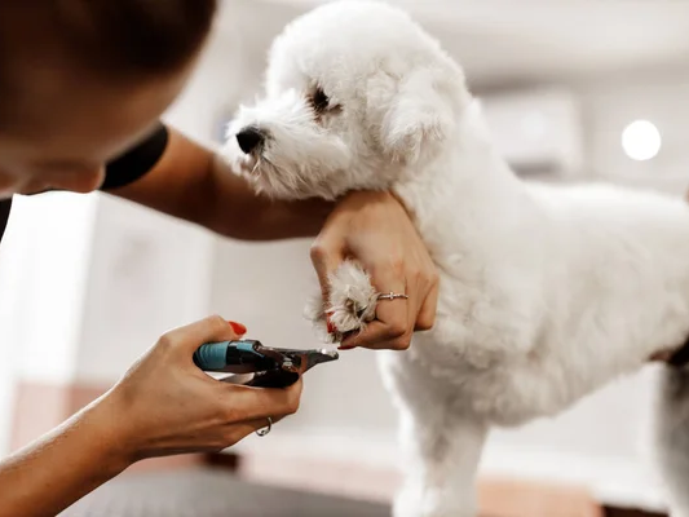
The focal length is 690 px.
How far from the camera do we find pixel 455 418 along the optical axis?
2.24 ft

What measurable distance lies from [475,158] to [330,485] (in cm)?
160

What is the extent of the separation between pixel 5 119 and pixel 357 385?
2220mm

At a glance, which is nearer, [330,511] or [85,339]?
[330,511]

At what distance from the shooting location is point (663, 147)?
217 cm

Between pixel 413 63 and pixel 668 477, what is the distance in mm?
584

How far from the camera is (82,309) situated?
5.99ft

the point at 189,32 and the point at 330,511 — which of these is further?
the point at 330,511

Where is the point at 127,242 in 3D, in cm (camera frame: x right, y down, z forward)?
(-62, -5, 196)

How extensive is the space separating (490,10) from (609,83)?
2.03 ft

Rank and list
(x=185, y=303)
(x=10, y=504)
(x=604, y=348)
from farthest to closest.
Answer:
(x=185, y=303)
(x=604, y=348)
(x=10, y=504)

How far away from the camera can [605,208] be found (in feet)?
2.44

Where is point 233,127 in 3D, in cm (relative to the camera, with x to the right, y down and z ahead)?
(-10, -12, 61)

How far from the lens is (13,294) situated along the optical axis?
5.79ft

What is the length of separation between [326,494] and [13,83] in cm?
104

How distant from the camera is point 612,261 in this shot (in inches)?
27.6

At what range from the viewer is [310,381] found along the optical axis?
2550 mm

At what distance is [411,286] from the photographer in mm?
553

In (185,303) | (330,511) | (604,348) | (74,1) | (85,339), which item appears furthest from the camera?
(185,303)

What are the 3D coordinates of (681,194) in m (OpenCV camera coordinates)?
(1.09, -0.21, 2.21)

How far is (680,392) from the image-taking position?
0.82 m

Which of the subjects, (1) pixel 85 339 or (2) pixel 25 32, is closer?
(2) pixel 25 32

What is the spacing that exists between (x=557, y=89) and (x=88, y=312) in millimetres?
1620
